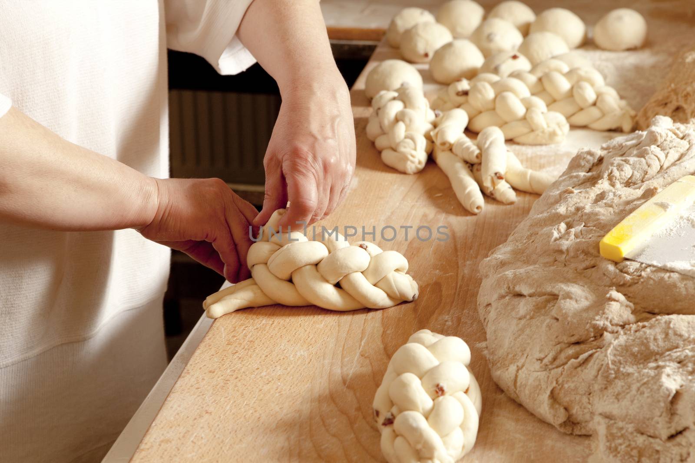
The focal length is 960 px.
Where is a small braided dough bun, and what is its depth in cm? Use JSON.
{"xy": [316, 274], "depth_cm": 81.6}
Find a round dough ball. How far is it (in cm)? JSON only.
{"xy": [391, 77], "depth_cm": 118.5}
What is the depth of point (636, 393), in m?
0.673
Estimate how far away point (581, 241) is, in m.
0.782
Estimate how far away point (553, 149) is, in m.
1.075
